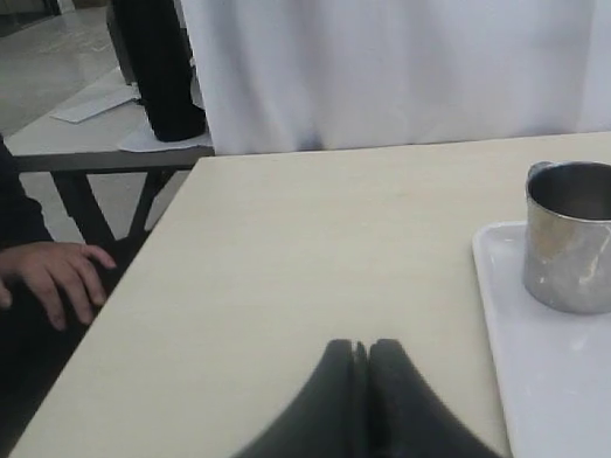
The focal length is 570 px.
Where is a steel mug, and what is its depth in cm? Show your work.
Position in the image: (588, 207)
Endpoints: (586, 313), (592, 163)
Apparent size = sqrt((592 - 586)^2 + (313 - 163)^2) = 150 px
True size: about 11.3 cm
Distance from the camera = focal length * true size / apparent size = 570 * 11.3 / 150 = 42.9 cm
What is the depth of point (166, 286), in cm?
50.6
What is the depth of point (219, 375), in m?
0.406
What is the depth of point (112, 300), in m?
0.497
